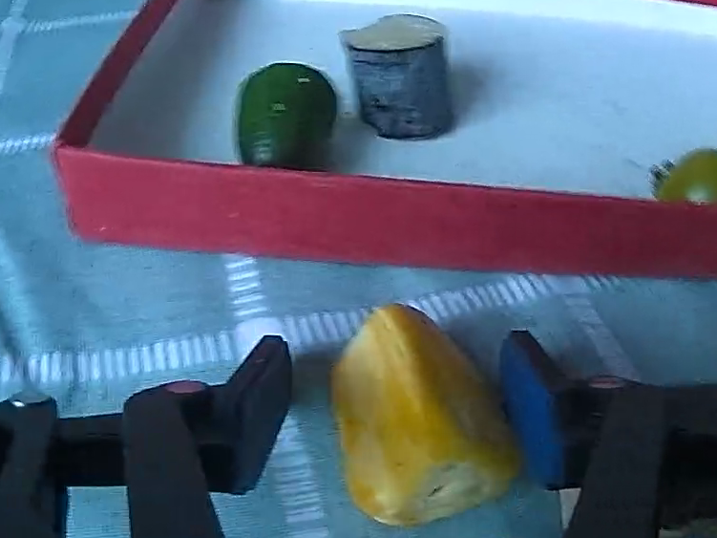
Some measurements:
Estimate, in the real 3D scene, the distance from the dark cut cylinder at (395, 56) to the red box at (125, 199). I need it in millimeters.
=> 98 millimeters
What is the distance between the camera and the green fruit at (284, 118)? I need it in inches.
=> 8.3 inches
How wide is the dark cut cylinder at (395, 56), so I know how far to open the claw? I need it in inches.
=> 1.3 inches
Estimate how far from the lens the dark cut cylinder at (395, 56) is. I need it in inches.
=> 9.1 inches
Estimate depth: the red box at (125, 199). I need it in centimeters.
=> 18.6 centimeters
